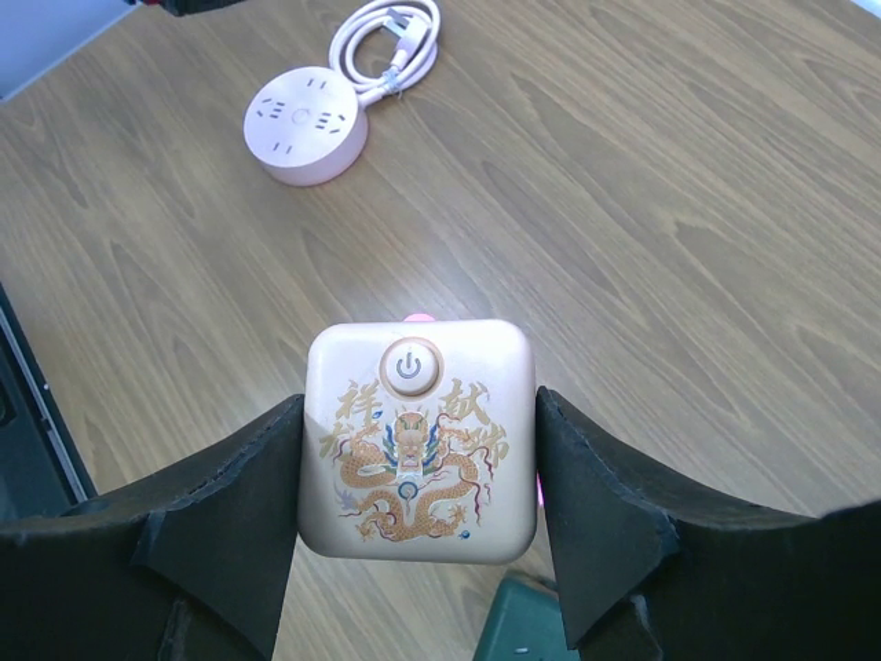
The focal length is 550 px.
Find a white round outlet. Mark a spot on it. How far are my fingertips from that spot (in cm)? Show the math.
Where the fingertips would meet: at (424, 404), depth: about 14.9 cm
White round outlet: at (307, 117), depth: about 44.5 cm
Forward = object depth - fingertip depth = 44.5 - 14.9 = 29.6 cm
Right of the fingertips: about -10.6 cm
Down from the fingertips: about -19.7 cm
Distance = sqrt(forward^2 + right^2 + down^2) = sqrt(29.6^2 + (-10.6)^2 + (-19.7)^2) = 37.1 cm
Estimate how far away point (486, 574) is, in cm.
34.5
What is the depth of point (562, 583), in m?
0.117
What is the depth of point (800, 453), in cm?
33.5
